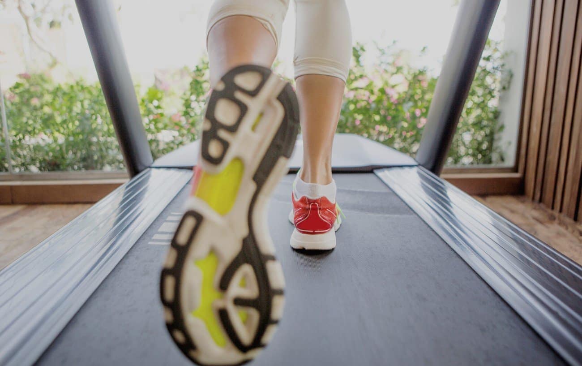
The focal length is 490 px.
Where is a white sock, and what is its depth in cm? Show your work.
Position in the image: (314, 189)
Edge pixels: (294, 186), (335, 192)
Size in the image = sqrt((335 - 294)^2 + (192 - 186)^2) = 41 px
True size: about 6.8 cm
Depth = focal length * true size / size in the image = 490 * 6.8 / 41 = 81.3 cm
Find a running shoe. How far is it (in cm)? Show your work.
Position in the image: (314, 216)
Edge pixels: (312, 183), (316, 249)
Size in the image = sqrt((316 - 312)^2 + (249 - 183)^2) = 66 px
True size: about 10.6 cm
Depth = focal length * true size / size in the image = 490 * 10.6 / 66 = 78.7 cm
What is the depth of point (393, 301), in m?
0.666
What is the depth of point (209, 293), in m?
0.459
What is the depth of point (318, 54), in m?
0.738
